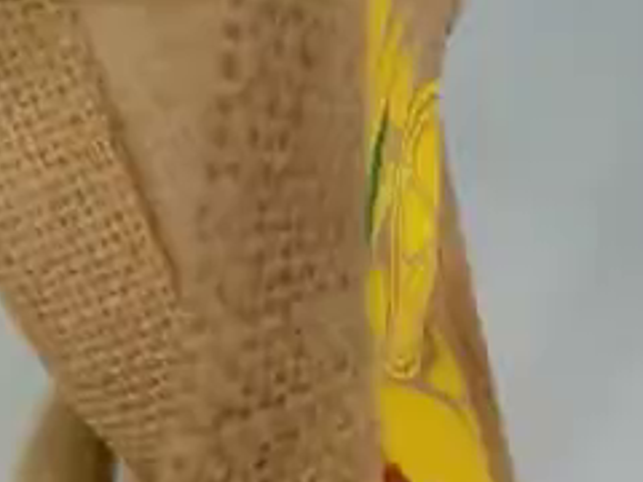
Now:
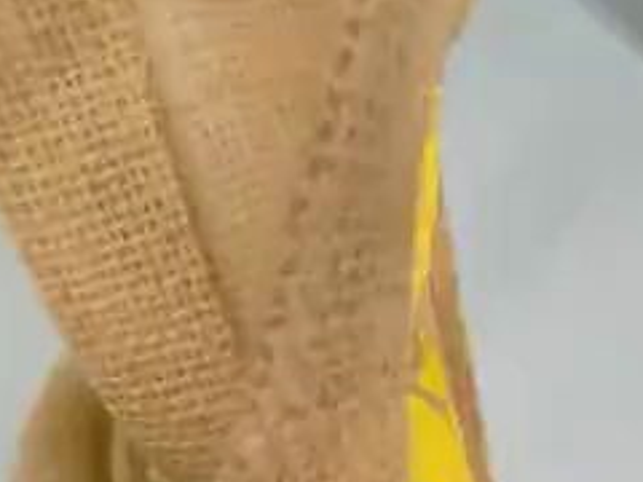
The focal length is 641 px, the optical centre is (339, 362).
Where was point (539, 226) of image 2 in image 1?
out of view
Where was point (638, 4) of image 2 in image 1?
out of view
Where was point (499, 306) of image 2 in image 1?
out of view
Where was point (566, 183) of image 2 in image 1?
out of view
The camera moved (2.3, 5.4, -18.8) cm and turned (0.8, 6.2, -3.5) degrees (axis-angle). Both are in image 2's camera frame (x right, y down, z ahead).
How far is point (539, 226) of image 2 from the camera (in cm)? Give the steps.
In image 1: out of view, so can't triangulate
Depth ≈ 80.2 cm
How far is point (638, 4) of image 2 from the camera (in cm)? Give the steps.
In image 1: out of view, so can't triangulate
Depth ≈ 78.8 cm
